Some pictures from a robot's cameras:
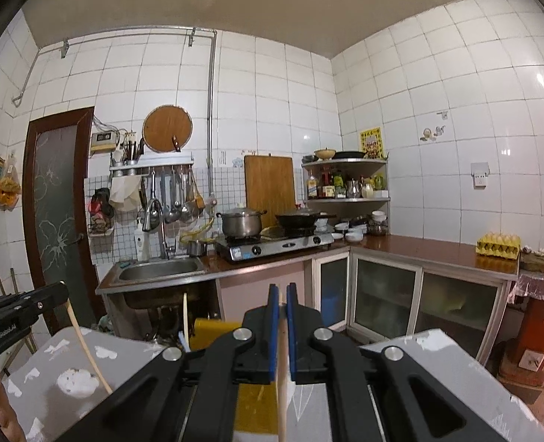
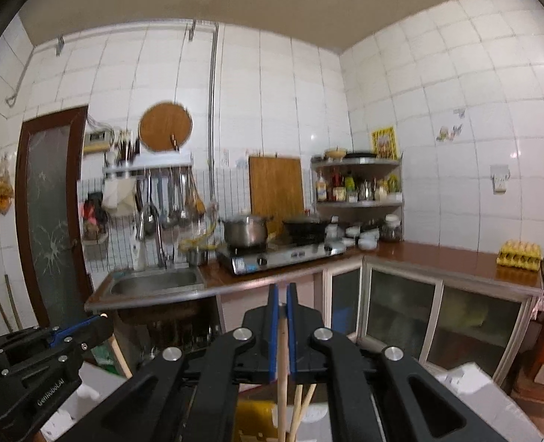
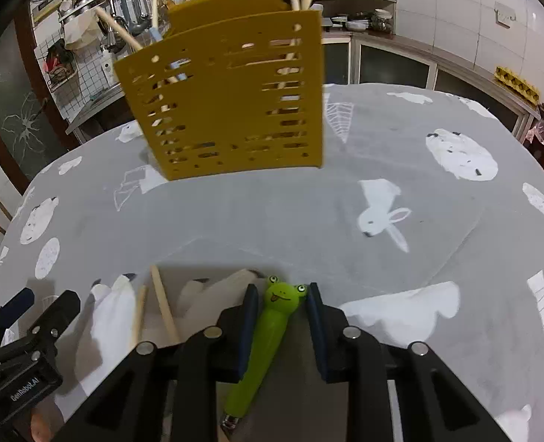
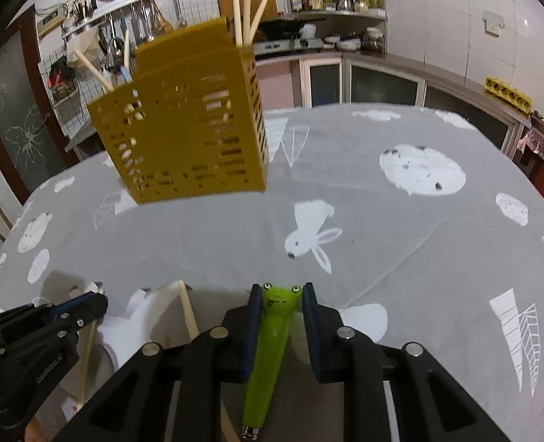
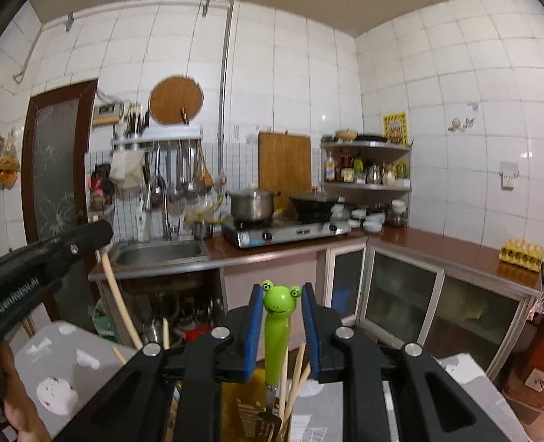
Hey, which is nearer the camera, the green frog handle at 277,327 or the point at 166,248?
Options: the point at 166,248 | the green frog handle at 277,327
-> the green frog handle at 277,327
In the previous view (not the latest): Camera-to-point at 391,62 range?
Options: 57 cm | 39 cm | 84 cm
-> 84 cm
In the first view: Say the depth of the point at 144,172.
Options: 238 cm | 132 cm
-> 132 cm
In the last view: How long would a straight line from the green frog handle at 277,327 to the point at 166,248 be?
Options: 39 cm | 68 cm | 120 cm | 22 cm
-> 120 cm
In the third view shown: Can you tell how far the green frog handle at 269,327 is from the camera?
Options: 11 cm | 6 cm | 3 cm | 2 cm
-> 11 cm
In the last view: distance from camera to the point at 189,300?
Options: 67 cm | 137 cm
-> 137 cm
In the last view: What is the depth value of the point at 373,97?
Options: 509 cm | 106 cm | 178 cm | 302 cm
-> 178 cm
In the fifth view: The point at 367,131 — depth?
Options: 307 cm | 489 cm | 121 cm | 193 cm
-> 193 cm
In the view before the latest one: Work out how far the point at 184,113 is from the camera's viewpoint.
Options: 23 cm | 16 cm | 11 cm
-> 16 cm
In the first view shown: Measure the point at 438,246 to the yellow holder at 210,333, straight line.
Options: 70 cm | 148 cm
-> 148 cm
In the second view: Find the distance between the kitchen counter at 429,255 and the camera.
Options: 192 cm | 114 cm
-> 114 cm
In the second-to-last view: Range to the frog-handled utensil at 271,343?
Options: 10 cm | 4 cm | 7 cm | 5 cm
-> 10 cm
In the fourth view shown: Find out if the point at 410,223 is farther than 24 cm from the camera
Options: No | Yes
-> No
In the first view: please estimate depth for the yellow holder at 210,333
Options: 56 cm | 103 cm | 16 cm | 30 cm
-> 30 cm
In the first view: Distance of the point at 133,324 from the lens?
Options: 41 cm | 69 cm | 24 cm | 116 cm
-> 116 cm
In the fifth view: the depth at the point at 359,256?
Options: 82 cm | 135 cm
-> 135 cm
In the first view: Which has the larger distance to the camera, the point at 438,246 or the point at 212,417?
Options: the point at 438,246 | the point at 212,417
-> the point at 438,246
